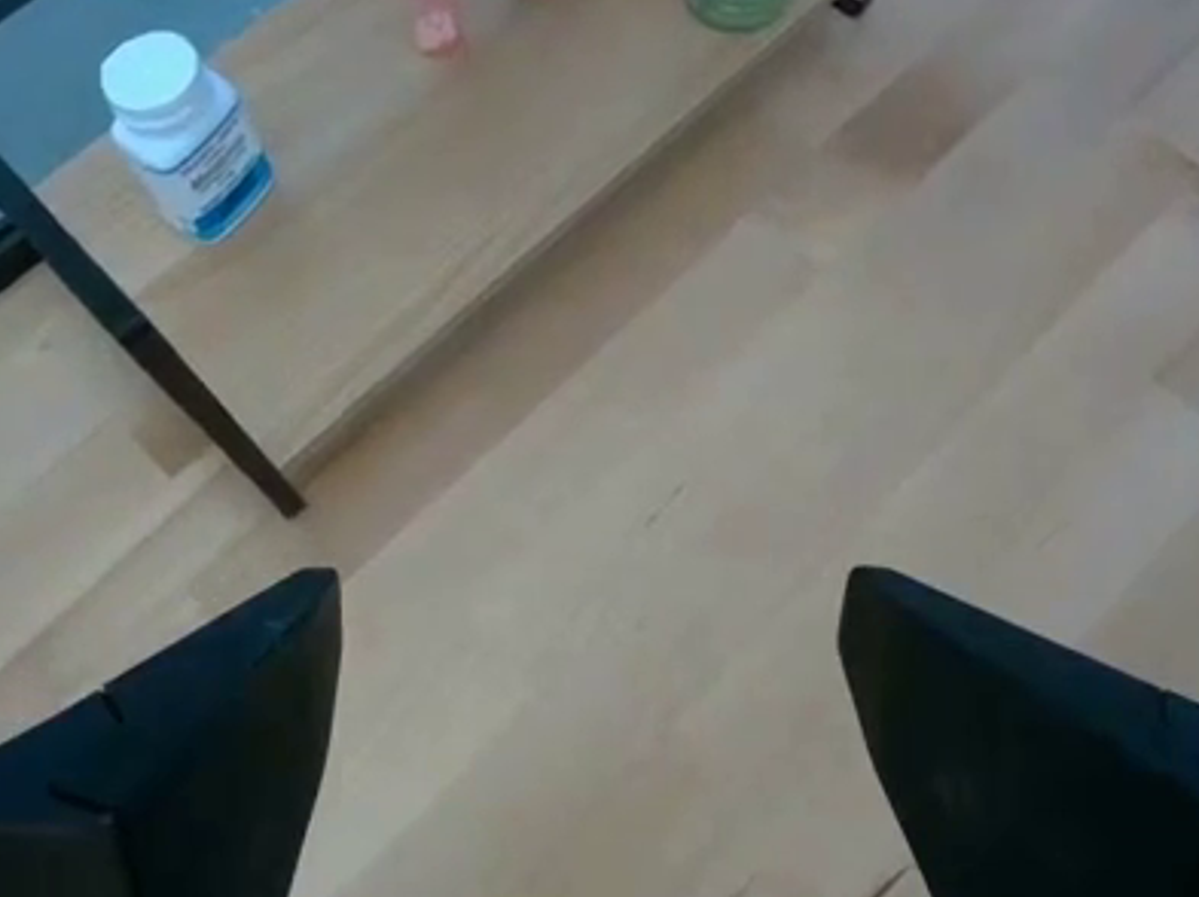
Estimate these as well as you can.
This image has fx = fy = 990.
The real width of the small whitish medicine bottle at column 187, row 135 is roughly 51 millimetres.
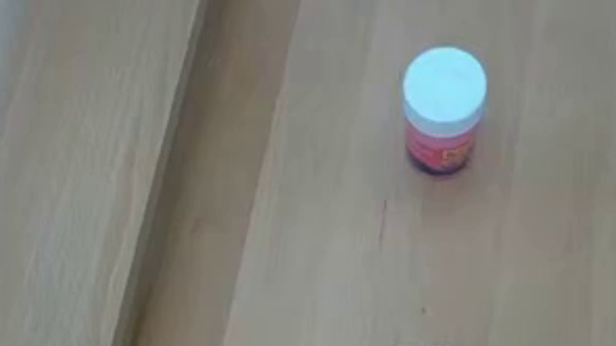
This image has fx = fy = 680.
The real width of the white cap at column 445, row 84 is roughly 38 millimetres.
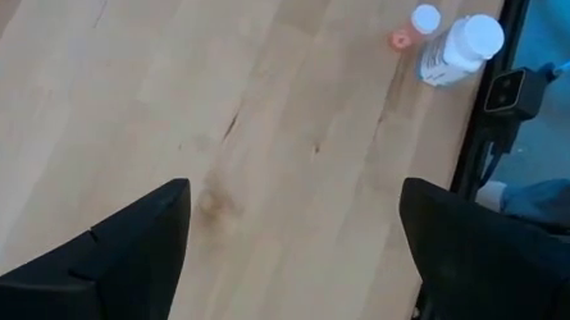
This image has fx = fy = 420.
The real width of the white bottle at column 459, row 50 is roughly 48 millimetres.
